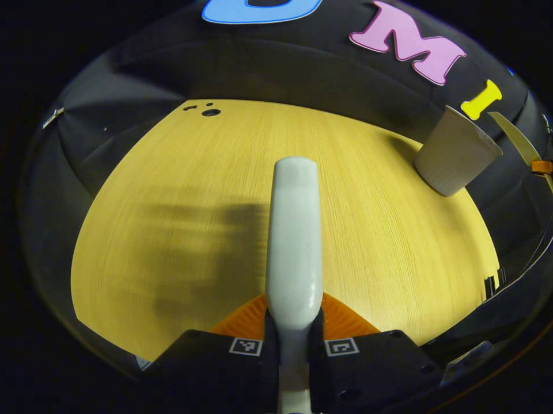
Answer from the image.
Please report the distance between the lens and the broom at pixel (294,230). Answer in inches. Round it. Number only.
5
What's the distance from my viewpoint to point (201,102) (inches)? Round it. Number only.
18
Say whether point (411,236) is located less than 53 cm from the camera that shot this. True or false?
true
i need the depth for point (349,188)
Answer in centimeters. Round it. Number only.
31
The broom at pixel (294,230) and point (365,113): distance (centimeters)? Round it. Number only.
60
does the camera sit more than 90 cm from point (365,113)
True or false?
false
